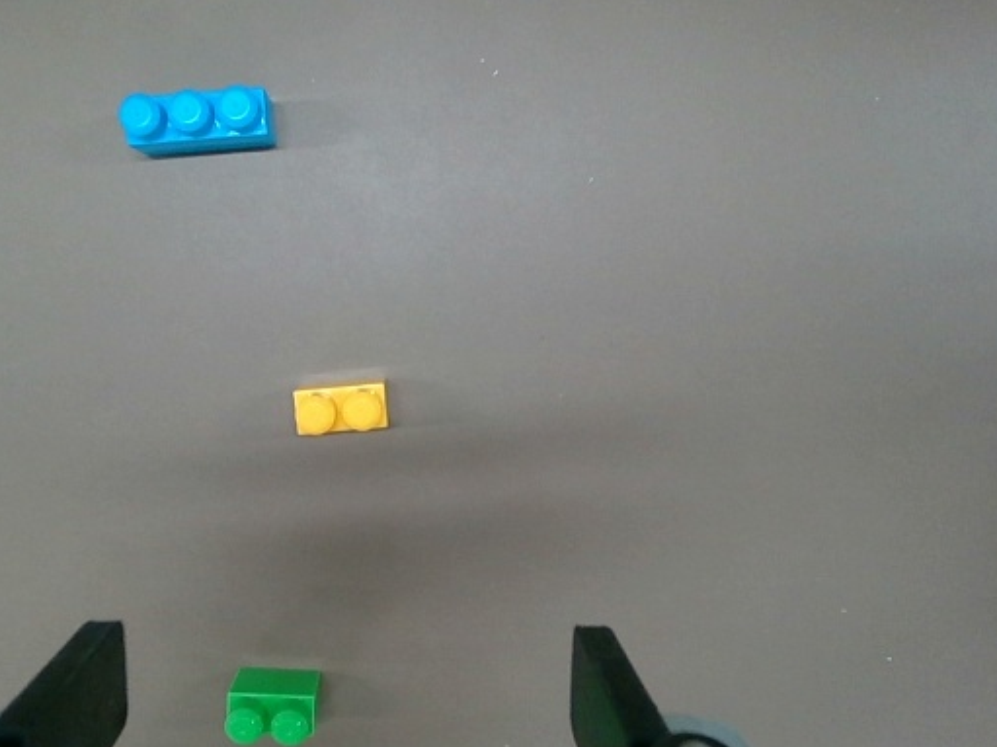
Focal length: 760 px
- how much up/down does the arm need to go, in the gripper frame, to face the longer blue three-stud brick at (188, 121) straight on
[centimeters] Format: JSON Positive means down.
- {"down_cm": -18.4}
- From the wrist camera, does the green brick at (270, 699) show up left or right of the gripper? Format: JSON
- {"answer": "left"}
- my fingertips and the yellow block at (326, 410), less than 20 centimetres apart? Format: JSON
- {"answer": false}
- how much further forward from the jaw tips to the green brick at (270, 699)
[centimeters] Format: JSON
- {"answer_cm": 35.5}
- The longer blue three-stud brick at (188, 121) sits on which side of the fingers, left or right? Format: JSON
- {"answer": "left"}
